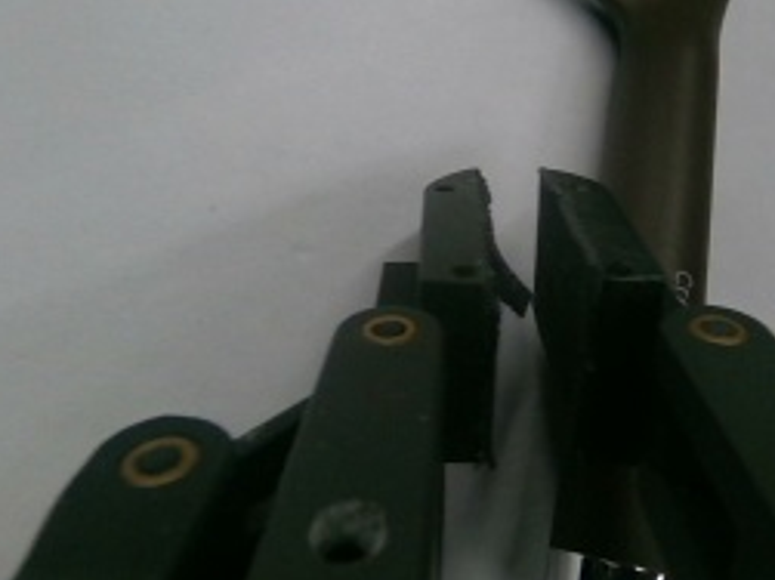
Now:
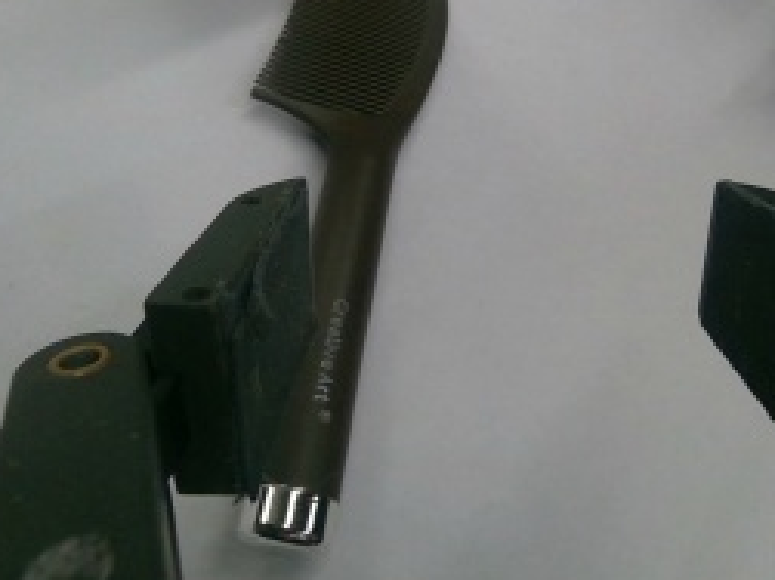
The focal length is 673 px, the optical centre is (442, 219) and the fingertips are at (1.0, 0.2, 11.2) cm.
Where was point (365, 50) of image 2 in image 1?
out of view
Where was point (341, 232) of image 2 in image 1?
[660, 159]
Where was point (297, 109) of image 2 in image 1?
out of view
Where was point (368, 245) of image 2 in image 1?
[696, 181]
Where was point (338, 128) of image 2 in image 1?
out of view
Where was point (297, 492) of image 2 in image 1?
[623, 567]
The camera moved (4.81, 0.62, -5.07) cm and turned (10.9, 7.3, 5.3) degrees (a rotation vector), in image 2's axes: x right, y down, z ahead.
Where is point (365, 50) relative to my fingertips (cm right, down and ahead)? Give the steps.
Match in image 1: out of view, so can't triangulate
Depth by eye ~ 21.6 cm
Right of the camera = (x - centre x) * depth / focal length = (365 - 442) * 21.6 / 673 = -2.5 cm
Down from the camera = (y - centre y) * depth / focal length = (50 - 219) * 21.6 / 673 = -5.4 cm
From the fingertips = (right, down, depth) - fingertips = (-2.5, -5.4, 21.6) - (1.0, 0.2, 11.2) = (-3.5, -5.6, 10.4) cm
Between the fingers? no
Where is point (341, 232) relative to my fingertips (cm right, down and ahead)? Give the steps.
Match in image 1: (660, 159)
Lens distortion: small
Without the rotation = (660, 159) rotated by (-10.9, -7.3, -5.3) degrees = (568, 272)
Parallax in x = 568 - 341 = 227 px
Pixels from centre = 568 - 442 = 126 px
Depth = (focal length * move right - pixels from centre * move ahead) / parallax = (673 * 4.81 - 126 * (-5.07)) / 227 = (3237.13 - (-638.82)) / 227 = 3875.95 / 227 = 17.1 cm
Right of the camera = (x - centre x) * depth / focal length = (341 - 442) * 17.1 / 673 = -2.6 cm
Down from the camera = (y - centre y) * depth / focal length = (232 - 219) * 17.1 / 673 = 0.3 cm
From the fingertips = (right, down, depth) - fingertips = (-2.6, 0.3, 17.1) - (1.0, 0.2, 11.2) = (-3.6, 0.1, 5.9) cm
Between the fingers? no
